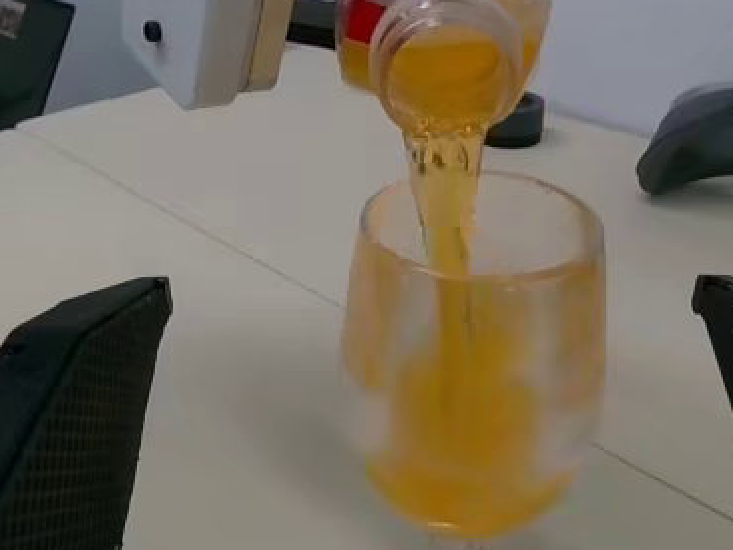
- How much distance separates the camera from the point at x=415, y=385?
- around 17.5 centimeters
- Determine whether the point at x=56, y=313 is located at a distance greater than 5.1 centimeters from the camera. True or false?
- true
- the point at x=238, y=54 vs the point at x=166, y=303, which is further away
- the point at x=238, y=54
- Tell me: the point at x=4, y=373 or the point at x=405, y=339, which is nearer the camera?
- the point at x=4, y=373
- Let me check the distance from the point at x=166, y=303 to the point at x=483, y=457.
- around 9.7 centimeters
- At what distance from the camera does the point at x=483, y=457 appear?
- around 17.7 centimeters
- How far is the point at x=238, y=54 from the point at x=405, y=339?
- around 8.5 centimeters
